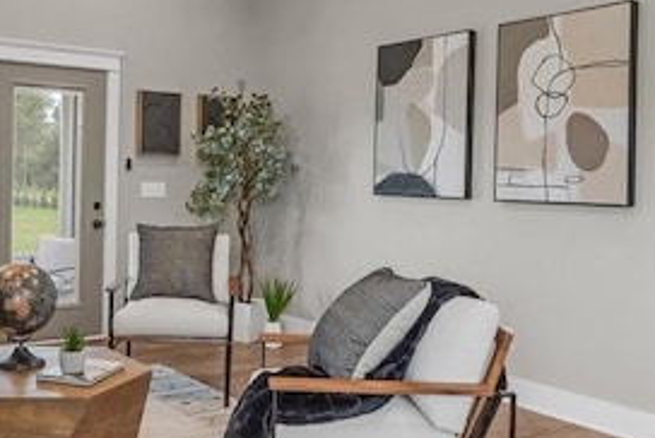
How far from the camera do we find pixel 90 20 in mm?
5767

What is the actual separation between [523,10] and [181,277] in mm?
2573

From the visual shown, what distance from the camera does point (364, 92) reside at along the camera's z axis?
585 cm

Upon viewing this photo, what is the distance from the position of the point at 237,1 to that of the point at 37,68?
1.89 metres

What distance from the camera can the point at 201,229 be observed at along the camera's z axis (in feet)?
17.0

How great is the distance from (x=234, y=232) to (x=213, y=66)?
1.39 meters

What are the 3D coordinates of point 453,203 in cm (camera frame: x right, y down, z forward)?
(77, -11, 531)

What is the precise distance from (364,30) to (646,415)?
118 inches

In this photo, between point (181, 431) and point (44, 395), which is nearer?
point (44, 395)

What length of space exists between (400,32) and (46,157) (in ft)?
8.75

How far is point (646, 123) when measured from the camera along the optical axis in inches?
172

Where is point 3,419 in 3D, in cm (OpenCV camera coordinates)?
(-114, 71, 276)

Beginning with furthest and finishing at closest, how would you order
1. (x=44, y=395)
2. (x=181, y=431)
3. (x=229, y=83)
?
(x=229, y=83) > (x=181, y=431) > (x=44, y=395)

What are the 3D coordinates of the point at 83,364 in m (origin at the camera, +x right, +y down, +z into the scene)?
(-0.94, 0.56, 3.03)

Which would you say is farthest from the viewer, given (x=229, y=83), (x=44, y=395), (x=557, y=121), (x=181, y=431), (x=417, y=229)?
(x=229, y=83)

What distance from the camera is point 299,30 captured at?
20.9 ft

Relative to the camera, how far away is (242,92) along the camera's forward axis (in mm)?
6559

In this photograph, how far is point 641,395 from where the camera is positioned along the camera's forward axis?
4.47 meters

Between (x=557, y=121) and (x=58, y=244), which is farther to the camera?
(x=58, y=244)

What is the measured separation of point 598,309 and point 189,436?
2.27 metres

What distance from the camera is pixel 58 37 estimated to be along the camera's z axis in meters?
5.60

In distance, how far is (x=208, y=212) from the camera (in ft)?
20.9
